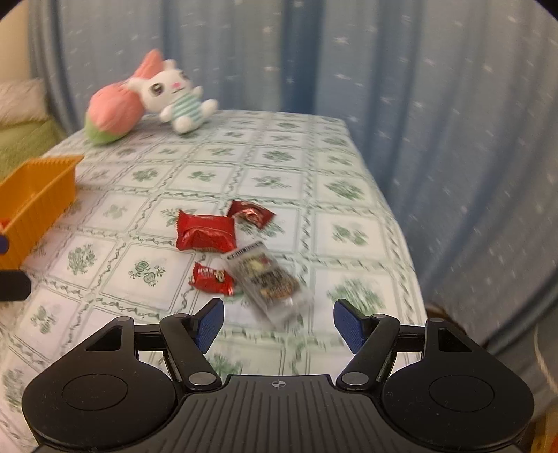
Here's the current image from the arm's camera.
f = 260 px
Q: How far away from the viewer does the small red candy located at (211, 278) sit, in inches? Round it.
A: About 8 in.
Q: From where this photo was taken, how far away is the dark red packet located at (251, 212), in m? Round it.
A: About 0.28 m.
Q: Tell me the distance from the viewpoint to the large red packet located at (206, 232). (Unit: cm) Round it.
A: About 24 cm.
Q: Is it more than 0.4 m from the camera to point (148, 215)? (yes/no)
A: No.
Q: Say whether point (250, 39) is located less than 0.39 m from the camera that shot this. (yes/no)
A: No.
